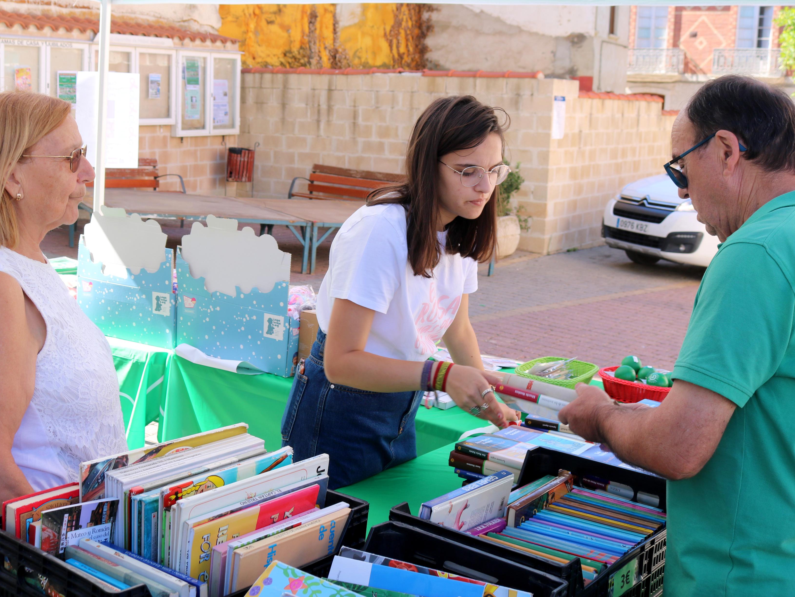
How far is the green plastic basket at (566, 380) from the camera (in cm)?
290.4
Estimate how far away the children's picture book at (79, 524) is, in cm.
161.4
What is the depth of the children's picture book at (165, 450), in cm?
177.3
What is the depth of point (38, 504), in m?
1.610
